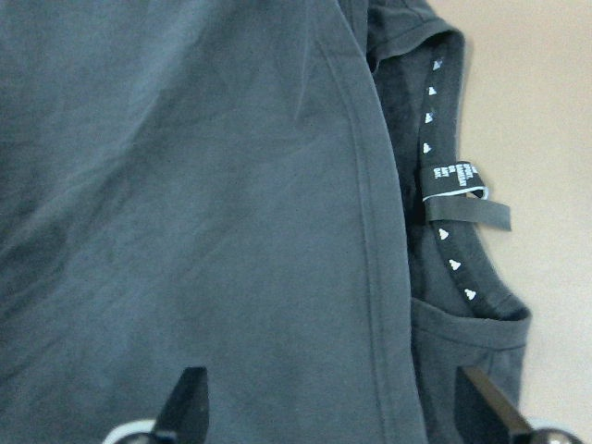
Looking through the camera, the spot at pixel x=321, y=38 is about 273 mm away.
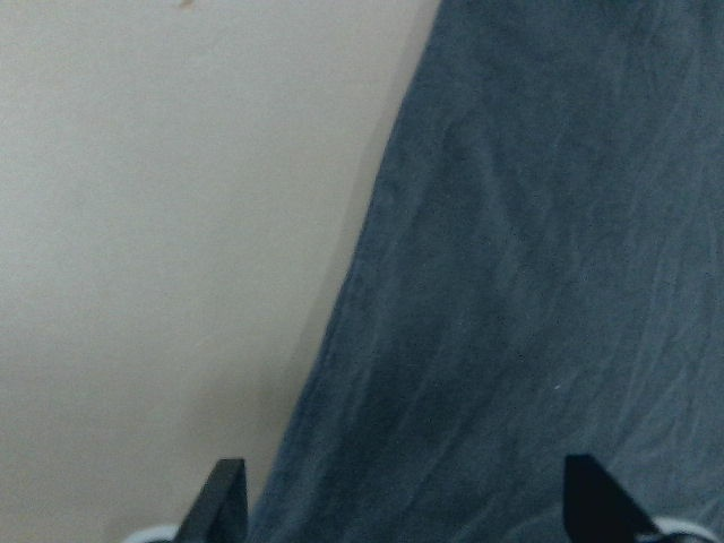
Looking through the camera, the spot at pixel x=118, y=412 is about 176 mm away.
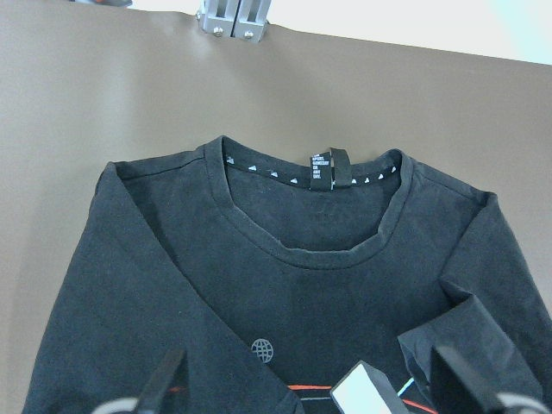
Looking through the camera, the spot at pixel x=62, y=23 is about 367 mm away.
